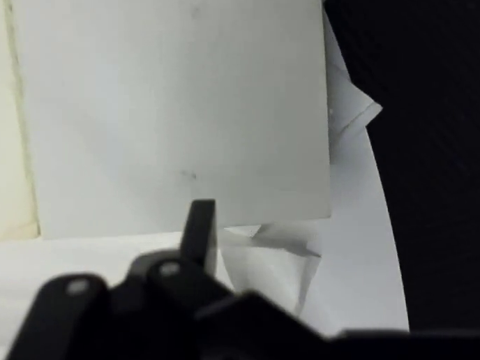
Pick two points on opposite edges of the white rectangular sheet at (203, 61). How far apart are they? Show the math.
True size ≈ 18.4 cm
Opposite edges: (21, 74), (324, 54)
Size in pixels = √((324 − 21)² + (74 − 54)²) = 304 px
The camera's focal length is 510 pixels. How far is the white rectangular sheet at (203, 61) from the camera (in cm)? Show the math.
Distance = focal length × true size ÷ size in pixels = 510 × 18.4 ÷ 304 = 30.9 cm
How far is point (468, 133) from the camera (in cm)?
118.3
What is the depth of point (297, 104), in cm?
31.9
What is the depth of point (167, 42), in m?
0.309
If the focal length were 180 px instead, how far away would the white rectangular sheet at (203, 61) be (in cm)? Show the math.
Distance = focal length × true size ÷ size in pixels = 180 × 18.4 ÷ 304 = 10.9 cm
